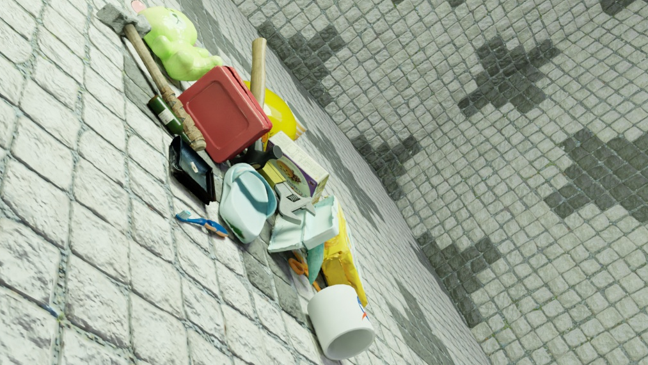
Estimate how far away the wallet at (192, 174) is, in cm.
94.8
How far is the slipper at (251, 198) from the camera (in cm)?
104.5
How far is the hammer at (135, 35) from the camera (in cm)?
107.7
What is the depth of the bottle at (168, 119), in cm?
101.3
